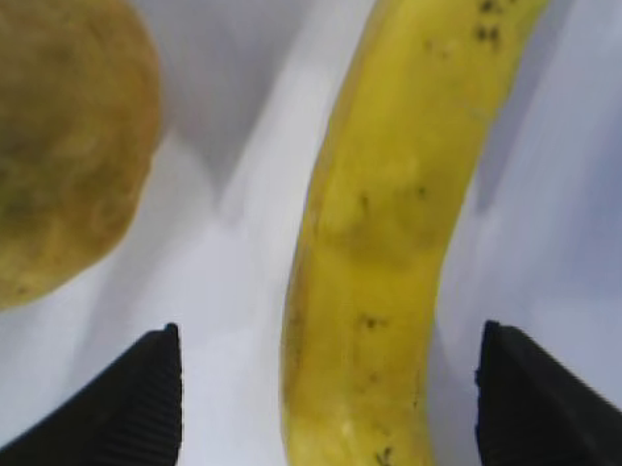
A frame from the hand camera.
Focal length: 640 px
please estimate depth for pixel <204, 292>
The depth is 19 centimeters.
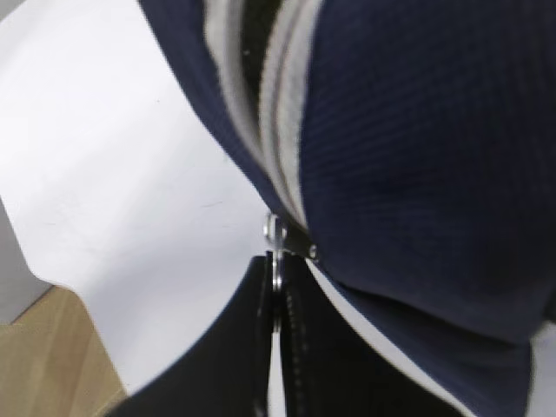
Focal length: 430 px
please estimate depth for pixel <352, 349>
The depth is 7 centimeters.
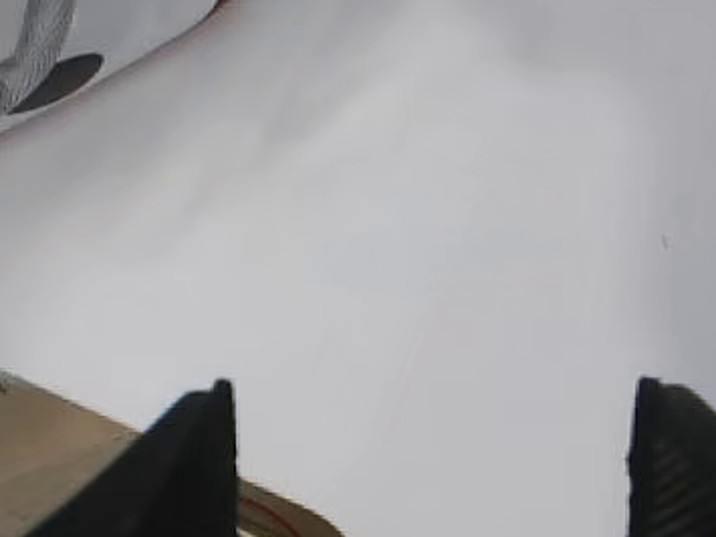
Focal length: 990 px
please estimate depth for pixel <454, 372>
The depth is 44 centimeters.
